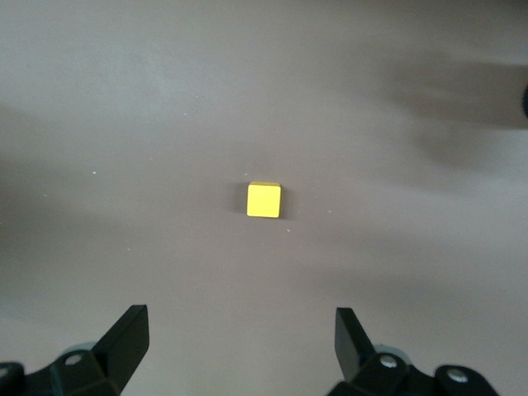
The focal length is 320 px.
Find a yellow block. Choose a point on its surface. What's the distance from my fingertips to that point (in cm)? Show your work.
Where the fingertips would meet: pixel (245, 315), depth ≈ 16.4 cm
Yellow block: pixel (262, 194), depth ≈ 50.2 cm
Forward = object depth − fingertip depth = 50.2 − 16.4 = 33.8 cm
Right of the fingertips ≈ 0.6 cm
Down from the fingertips ≈ -6.8 cm
Distance = √(forward² + right² + down²) = √(33.8² + 0.6² + (-6.8)²) = 34.5 cm
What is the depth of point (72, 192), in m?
0.56
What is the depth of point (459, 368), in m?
0.10
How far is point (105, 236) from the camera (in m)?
0.57
